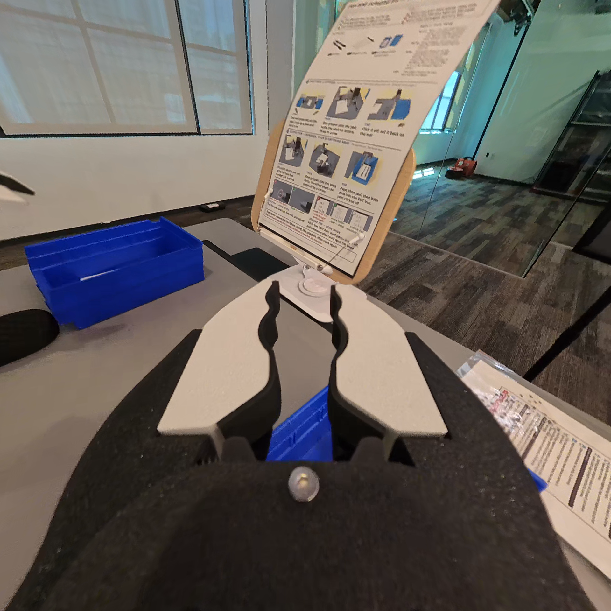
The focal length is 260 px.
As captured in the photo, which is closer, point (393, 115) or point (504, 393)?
point (393, 115)

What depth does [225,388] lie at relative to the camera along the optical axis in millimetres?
71

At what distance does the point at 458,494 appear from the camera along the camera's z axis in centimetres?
4.8

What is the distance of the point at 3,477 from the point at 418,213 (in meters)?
4.089

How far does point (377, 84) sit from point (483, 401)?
21.26 inches

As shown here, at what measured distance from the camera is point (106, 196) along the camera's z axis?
8.016ft

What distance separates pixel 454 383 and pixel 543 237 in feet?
13.927

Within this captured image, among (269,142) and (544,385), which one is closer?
(269,142)

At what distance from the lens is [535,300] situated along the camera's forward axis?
6.530ft

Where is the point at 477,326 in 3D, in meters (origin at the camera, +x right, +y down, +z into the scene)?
(1.135, 0.138, 1.695)

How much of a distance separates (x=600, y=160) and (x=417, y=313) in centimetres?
527.6

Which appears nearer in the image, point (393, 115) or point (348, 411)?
point (348, 411)

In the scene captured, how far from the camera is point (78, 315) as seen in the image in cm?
48.3

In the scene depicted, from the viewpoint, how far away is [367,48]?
1.391ft

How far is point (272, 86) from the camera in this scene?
2988 mm

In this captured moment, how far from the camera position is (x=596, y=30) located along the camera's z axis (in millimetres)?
3929

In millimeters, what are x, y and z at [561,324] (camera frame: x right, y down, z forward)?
(1769, 128, 1769)

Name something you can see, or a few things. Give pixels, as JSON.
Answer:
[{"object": "clear plastic sleeve", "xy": [555, 463]}]
